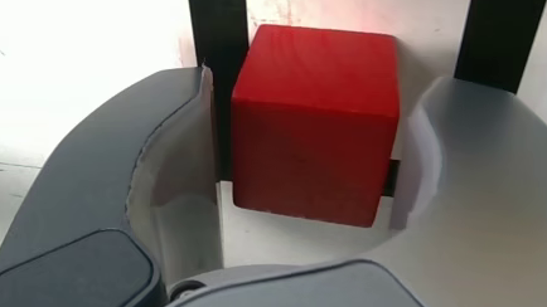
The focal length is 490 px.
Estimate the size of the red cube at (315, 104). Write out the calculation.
Real size ~ 5.4 cm
Edge pixels: (305, 217), (322, 29)
Size in the image = sqrt((322 - 305)**2 + (217 - 29)**2) = 189 px
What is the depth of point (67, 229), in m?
0.078
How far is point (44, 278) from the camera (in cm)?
7.1
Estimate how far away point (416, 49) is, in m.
0.144
